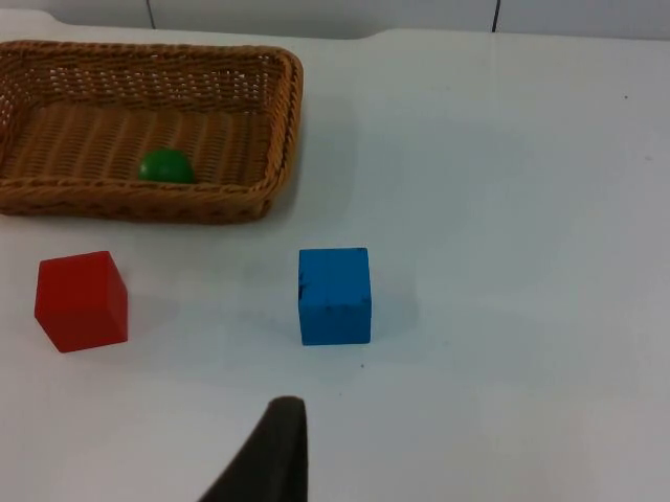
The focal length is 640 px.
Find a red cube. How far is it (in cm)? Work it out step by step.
Pixel: (83, 299)
Opposite edges: (73, 255), (88, 348)
Size in pixels = sqrt((88 - 73)**2 + (348 - 255)**2) = 94 px
True size ~ 6.7 cm
Depth = focal length * true size / size in pixels = 640 * 6.7 / 94 = 45.6 cm
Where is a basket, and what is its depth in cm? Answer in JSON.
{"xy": [281, 137], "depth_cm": 51.4}
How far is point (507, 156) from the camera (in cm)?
58.9
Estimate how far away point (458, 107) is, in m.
0.637
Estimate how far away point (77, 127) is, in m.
0.605
